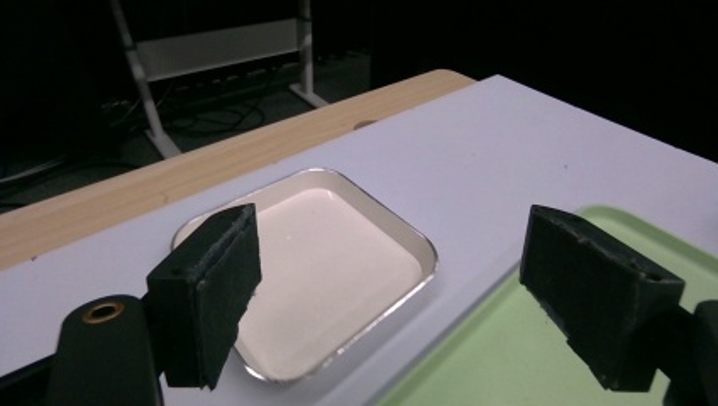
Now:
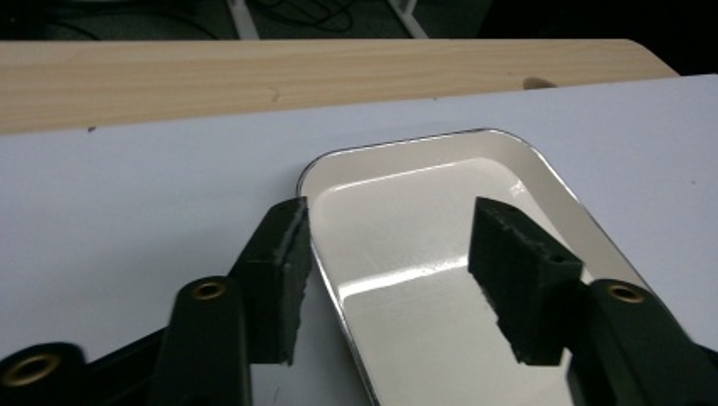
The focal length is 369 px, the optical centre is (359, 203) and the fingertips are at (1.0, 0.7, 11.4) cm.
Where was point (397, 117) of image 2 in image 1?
[246, 183]
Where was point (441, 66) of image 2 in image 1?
[287, 137]
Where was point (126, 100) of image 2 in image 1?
[56, 235]
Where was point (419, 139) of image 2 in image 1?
[253, 192]
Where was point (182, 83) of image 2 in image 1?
[96, 211]
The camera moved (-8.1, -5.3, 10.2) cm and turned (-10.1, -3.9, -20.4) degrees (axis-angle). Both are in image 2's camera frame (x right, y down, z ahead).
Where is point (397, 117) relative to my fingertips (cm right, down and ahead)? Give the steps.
Match in image 1: (246, 183)
Lens distortion: small
With the camera's turn undone = (246, 183) rotated by (10.1, 3.9, 20.4) degrees = (295, 84)
Disparity in x = 295 − 397 = -102 px
Pixels from centre = 295 − 359 = -64 px
Depth = (focal length × move right − pixels from centre × move ahead) ÷ disparity = (369 × (-8.1) − (-64) × 10.2) ÷ (-102) = (-2988.9 − (-652.8)) ÷ (-102) = -2336.1 ÷ (-102) = 22.9 cm
Right of the camera = (x − centre x) × depth ÷ focal length = (397 − 359) × 22.9 ÷ 369 = 2.4 cm
Down from the camera = (y − centre y) × depth ÷ focal length = (117 − 203) × 22.9 ÷ 369 = -5.3 cm
From the fingertips = (right, down, depth) − fingertips = (2.4, -5.3, 22.9) − (1.0, 0.7, 11.4) = (1.4, -6.0, 11.5) cm
If I closed now, would that point be between the fingertips? no
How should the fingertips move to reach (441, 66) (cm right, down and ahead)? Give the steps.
Match in image 1: (287, 137)
Lens distortion: small
With the camera's turn undone = (287, 137) rotated by (10.1, 3.9, 20.4) degrees = (350, 51)
Disparity in x = 350 − 441 = -91 px
Pixels from centre = 350 − 359 = -9 px
Depth = (focal length × move right − pixels from centre × move ahead) ÷ disparity = (369 × (-8.1) − (-9) × 10.2) ÷ (-91) = (-2988.9 − (-91.8)) ÷ (-91) = -2897.1 ÷ (-91) = 31.8 cm
Right of the camera = (x − centre x) × depth ÷ focal length = (441 − 359) × 31.8 ÷ 369 = 7.1 cm
Down from the camera = (y − centre y) × depth ÷ focal length = (66 − 203) × 31.8 ÷ 369 = -11.8 cm
From the fingertips = (right, down, depth) − fingertips = (7.1, -11.8, 31.8) − (1.0, 0.7, 11.4) = (6.1, -12.5, 20.4) cm
If I closed now, would that point be between the fingertips? no
